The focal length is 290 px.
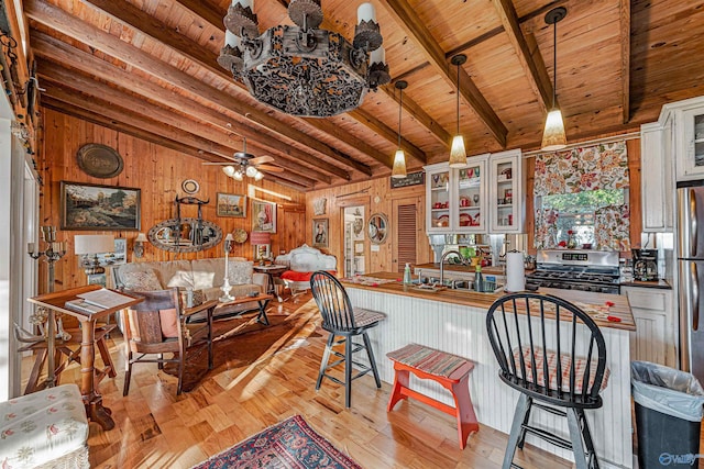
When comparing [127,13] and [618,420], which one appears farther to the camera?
[127,13]

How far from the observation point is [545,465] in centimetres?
166

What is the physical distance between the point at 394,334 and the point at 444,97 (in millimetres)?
2754

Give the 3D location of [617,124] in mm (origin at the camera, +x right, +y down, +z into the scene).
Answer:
(3037, -1257, 3309)

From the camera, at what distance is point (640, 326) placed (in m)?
2.66

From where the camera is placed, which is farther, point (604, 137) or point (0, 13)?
point (604, 137)

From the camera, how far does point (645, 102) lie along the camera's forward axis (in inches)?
124

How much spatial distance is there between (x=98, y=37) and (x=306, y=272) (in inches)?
186

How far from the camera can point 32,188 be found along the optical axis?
135 inches

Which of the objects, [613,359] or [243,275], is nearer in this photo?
[613,359]

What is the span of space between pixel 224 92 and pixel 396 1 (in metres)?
2.49

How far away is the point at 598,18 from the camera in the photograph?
7.28 ft

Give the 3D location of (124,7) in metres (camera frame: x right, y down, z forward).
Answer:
(-1.88, -1.88, 2.39)

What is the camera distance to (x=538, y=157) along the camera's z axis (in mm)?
3783

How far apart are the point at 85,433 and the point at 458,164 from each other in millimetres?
2986

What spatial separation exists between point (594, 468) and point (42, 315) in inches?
132

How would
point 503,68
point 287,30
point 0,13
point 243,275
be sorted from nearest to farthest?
point 287,30 < point 0,13 < point 503,68 < point 243,275

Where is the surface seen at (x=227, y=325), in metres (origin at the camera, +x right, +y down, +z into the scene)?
(-1.85, 1.35, 4.29)

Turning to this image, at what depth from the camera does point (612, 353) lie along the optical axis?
1.57m

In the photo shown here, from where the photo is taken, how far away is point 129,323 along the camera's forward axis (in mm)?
2455

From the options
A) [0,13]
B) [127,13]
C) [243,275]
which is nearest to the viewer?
[0,13]

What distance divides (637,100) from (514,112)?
1.19m

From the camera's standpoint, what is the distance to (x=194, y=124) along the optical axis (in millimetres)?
4598
